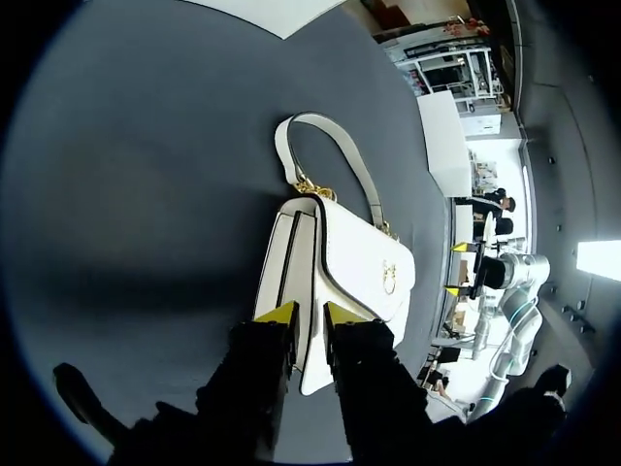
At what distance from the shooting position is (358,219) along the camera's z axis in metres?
0.156

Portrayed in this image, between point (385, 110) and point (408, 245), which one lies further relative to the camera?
point (408, 245)

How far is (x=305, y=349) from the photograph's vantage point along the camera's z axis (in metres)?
0.106

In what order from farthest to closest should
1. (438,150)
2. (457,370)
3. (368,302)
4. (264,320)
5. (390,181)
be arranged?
(457,370), (438,150), (390,181), (368,302), (264,320)

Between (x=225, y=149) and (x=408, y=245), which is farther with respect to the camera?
(x=408, y=245)

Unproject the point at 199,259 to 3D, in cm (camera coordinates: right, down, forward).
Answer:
(-7.4, 1.9, 12.3)

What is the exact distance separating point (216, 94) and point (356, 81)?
0.251 metres

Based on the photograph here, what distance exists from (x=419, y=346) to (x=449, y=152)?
2.282 feet

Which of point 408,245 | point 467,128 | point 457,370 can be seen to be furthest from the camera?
point 467,128

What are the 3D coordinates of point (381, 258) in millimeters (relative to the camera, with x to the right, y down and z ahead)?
(63, 24, 173)

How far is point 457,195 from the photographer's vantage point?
27.79 inches

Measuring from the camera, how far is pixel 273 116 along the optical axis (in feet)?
0.526

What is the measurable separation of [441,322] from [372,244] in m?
1.428

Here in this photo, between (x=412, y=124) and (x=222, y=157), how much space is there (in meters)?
0.563

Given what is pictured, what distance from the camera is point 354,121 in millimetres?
253

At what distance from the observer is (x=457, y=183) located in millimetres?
595

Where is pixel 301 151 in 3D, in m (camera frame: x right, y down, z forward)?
(-0.008, -0.074, 0.181)

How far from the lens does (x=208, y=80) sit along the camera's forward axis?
11.4 centimetres

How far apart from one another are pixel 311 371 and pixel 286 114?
0.685 feet

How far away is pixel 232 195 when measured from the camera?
139 mm

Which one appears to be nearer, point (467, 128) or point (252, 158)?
point (252, 158)

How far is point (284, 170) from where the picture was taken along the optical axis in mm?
171

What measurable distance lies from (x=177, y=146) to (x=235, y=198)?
0.058 metres
